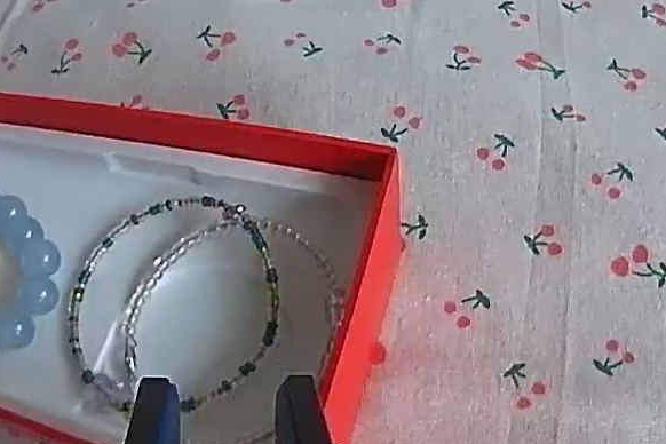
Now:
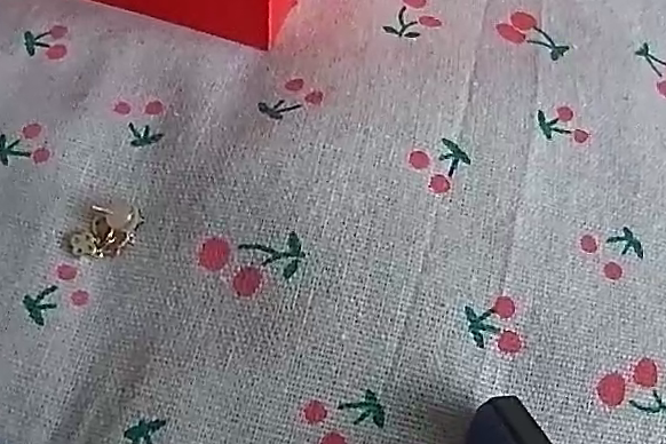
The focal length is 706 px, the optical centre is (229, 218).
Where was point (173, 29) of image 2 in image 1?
out of view
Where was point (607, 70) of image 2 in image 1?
out of view
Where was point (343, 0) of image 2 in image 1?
out of view
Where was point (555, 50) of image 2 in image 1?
out of view
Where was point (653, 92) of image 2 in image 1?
out of view
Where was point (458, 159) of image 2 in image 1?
out of view
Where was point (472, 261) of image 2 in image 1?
out of view
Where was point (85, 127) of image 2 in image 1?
out of view
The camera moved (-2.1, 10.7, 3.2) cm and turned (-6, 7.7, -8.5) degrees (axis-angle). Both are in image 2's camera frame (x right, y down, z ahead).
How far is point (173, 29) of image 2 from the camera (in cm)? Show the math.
Match in image 1: out of view, so can't triangulate
Estimated depth ~ 15.6 cm
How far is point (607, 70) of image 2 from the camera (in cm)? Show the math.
Match in image 1: out of view, so can't triangulate
Estimated depth ~ 14.6 cm
